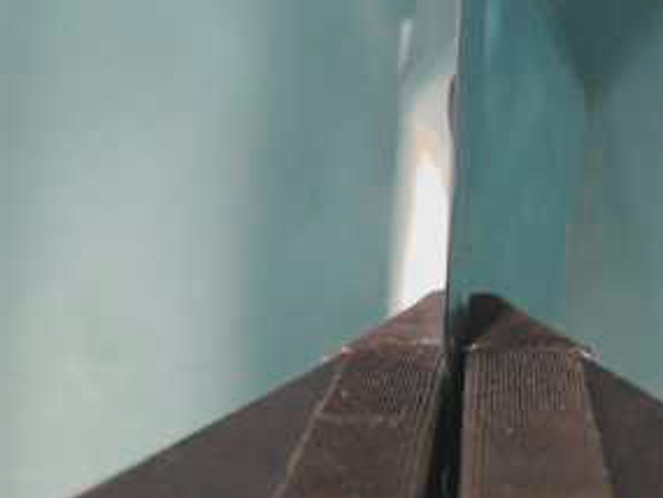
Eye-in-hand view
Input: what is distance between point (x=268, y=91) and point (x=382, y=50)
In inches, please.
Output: approx. 1.0 inches
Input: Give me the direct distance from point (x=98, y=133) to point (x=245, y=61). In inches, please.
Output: approx. 1.4 inches
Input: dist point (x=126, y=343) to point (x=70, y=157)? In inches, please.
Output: approx. 1.7 inches
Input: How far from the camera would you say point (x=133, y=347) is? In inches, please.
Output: approx. 13.1 inches
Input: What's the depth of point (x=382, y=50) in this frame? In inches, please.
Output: approx. 11.7 inches
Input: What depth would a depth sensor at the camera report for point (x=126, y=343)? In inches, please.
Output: approx. 13.1 inches
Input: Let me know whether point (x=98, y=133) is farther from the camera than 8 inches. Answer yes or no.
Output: yes
